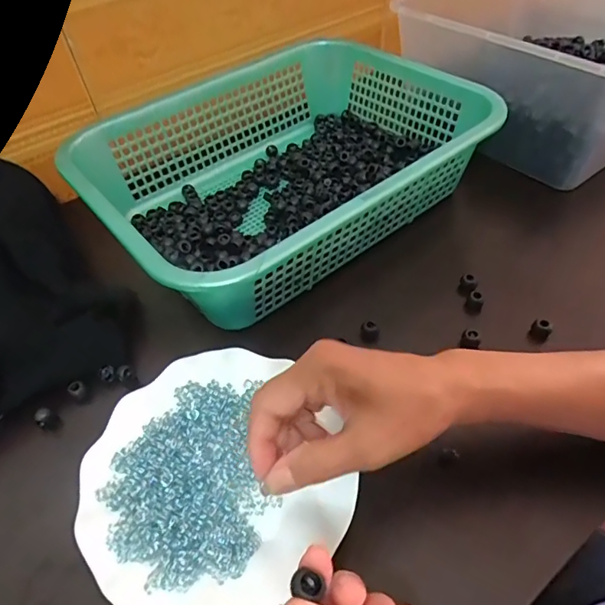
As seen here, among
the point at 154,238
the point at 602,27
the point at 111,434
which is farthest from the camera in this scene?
the point at 602,27

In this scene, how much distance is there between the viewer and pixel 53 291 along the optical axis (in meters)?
0.405

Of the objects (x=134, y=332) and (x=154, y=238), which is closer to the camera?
(x=134, y=332)

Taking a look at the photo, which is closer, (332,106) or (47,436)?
(47,436)

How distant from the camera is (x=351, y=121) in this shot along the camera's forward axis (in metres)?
0.610

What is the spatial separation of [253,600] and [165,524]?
0.073 m

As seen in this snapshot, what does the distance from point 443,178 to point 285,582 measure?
38.3cm

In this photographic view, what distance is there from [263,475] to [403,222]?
0.313 meters

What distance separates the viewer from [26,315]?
1.313 ft

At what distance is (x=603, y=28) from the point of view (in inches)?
30.06

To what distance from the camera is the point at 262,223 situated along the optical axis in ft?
1.684

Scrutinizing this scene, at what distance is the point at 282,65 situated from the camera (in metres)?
0.609

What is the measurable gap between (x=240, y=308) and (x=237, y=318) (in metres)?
0.013

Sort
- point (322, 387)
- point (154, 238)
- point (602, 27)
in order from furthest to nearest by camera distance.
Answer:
point (602, 27), point (154, 238), point (322, 387)

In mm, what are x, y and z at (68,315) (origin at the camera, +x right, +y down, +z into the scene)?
(-200, 11, 404)

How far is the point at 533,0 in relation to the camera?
0.718 m

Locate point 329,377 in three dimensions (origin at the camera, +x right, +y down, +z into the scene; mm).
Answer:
(15, 41, 256)

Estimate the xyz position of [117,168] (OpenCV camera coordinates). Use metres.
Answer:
(-0.203, -0.148, 0.518)

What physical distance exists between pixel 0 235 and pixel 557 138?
0.539 m

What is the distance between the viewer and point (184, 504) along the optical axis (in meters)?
0.314

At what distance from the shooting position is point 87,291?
421mm

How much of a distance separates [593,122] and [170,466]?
0.487 meters

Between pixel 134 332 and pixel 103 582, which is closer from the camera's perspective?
pixel 103 582
